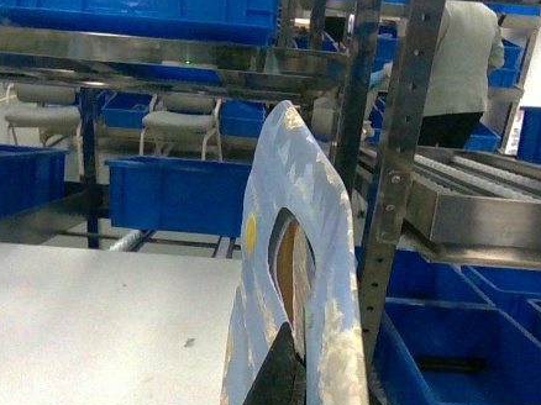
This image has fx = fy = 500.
Input: Between the surface at 435,221 and the surface at 534,152, what's the distance?
[a] 57.9 cm
[b] 143.7 cm
[c] 91.2 cm
[d] 226.2 cm
Output: [c]
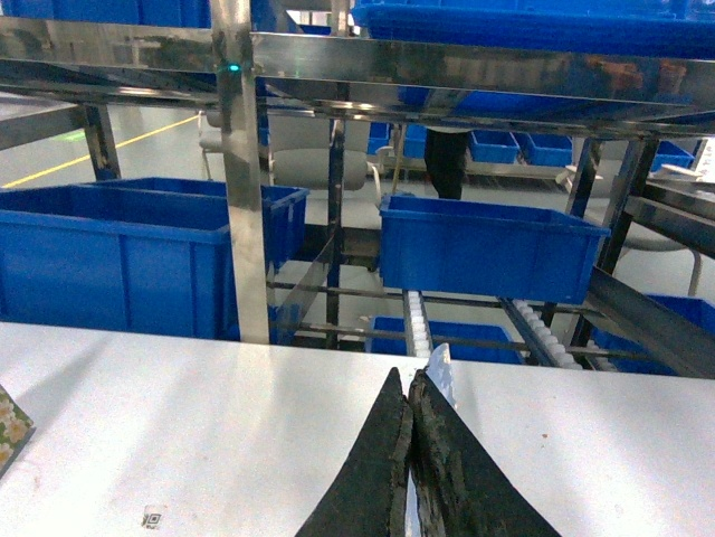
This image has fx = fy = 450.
Input: Between the surface at 230,317 and the surface at 473,483, what's the distance?
[a] 120.4 cm
[b] 62.9 cm
Output: [b]
